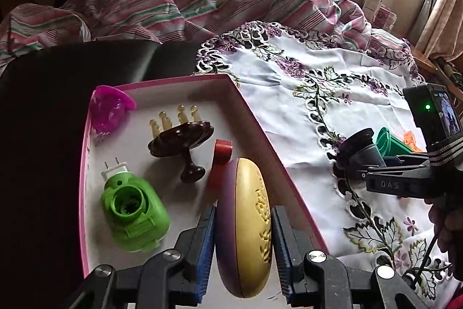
- Depth-wise, which is further back, the pink tray or the yellow-purple oval case?
- the pink tray
- What distance is there between the pink tray located at [262, 133] and the yellow-purple oval case located at [247, 226]?
- 6.3 inches
- How wide does the hand have to open to take the yellow-purple oval case?
- 1.0 inches
